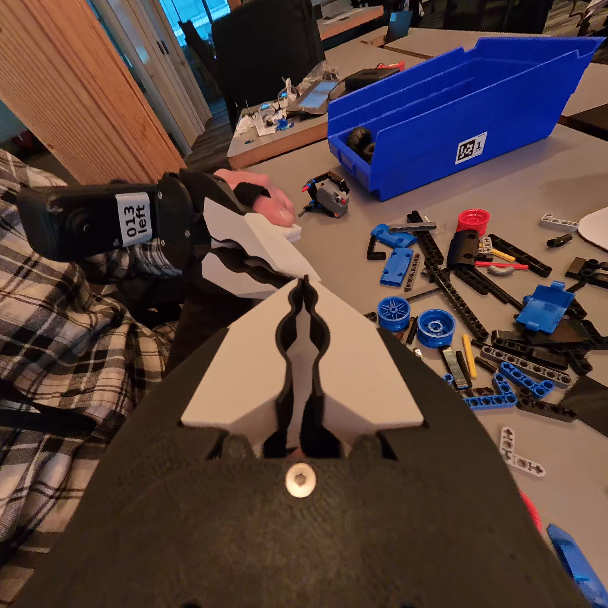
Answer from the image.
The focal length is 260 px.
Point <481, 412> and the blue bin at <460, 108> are 34.9cm apart.
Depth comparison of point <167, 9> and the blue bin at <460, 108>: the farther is point <167, 9>.
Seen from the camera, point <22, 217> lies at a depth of 15.0cm.
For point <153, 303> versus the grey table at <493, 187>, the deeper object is point <153, 303>.
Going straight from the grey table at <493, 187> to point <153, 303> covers 64.1cm.
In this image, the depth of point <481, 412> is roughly 19.1cm.
